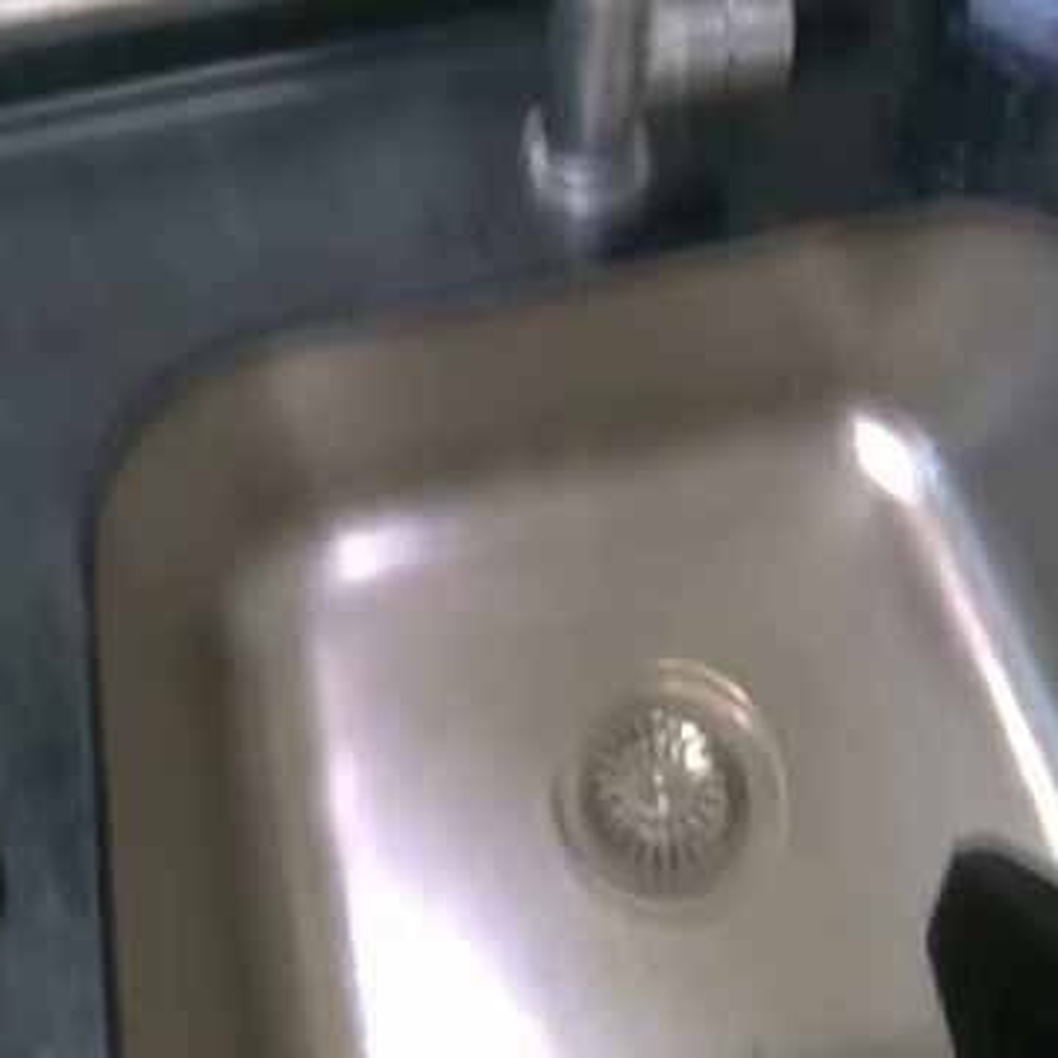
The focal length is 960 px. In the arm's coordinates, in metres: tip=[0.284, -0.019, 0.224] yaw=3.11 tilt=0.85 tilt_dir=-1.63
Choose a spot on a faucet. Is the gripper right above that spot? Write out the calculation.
Faucet: pixel (633, 92)
Spot straight below the gripper: (498, 795)
Gap right in the picture ≈ 0.042 m
Gap up in the picture ≈ 0.221 m
Picture right, in the arm's axes = (cos(yaw), sin(yaw)) = (cos(3.11), sin(3.11)) = (-1.000, 0.032)
Picture up, in the arm's axes = (-sin(yaw), cos(yaw)) = (-0.032, -1.000)
Move = gap right × picture right + gap up × picture up = 0.042 × (-1.000, 0.032) + 0.221 × (-0.032, -1.000) = (-0.049, -0.220) m
Goal = tip + move = (0.284, -0.019) + (-0.049, -0.220) = (0.235, -0.239) m
Distance to move = √((-0.049)² + (-0.220)²) = 0.225 m
Lined up (within 0.02 m)? 0.225 ≥ 0.02, so no
